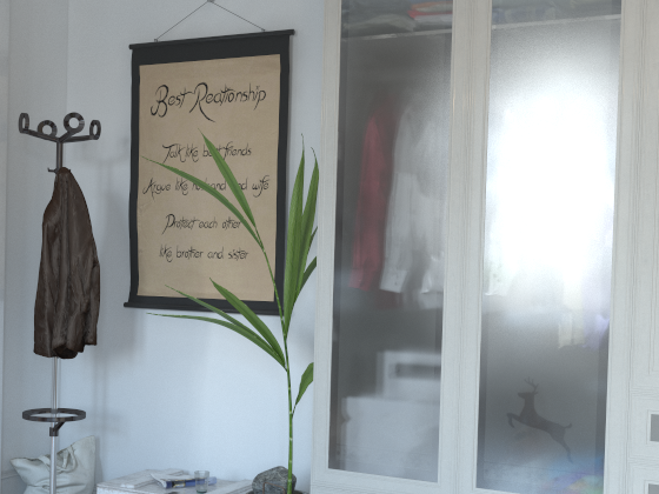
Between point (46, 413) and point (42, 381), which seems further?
point (42, 381)

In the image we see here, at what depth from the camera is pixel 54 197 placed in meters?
4.04

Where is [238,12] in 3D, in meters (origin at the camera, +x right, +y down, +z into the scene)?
(-0.38, -0.96, 4.31)

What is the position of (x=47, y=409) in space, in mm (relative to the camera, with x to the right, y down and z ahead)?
(-1162, 672, 4213)

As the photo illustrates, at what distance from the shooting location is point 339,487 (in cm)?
325

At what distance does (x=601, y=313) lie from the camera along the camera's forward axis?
5372 millimetres

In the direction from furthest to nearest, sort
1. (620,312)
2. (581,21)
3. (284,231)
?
(581,21) > (284,231) > (620,312)

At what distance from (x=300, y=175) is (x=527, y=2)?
9.18 feet

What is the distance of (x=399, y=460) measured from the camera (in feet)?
19.2

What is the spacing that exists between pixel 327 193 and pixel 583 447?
2.63 m

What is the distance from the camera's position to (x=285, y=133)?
164 inches

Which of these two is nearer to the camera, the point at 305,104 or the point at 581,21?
the point at 305,104

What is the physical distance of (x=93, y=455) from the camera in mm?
4483

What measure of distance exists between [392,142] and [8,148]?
262cm

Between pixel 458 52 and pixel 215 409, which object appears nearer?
pixel 458 52

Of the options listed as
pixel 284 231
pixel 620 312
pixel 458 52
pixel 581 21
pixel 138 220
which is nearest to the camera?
pixel 620 312

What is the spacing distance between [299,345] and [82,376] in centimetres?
110

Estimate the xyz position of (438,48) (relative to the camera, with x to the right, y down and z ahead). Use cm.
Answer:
(64, -118, 632)

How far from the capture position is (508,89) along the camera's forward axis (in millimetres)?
6025

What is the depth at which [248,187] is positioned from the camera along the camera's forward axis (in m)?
4.23

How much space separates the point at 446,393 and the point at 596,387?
2489 mm

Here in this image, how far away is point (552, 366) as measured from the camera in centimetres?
555

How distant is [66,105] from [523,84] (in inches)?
104
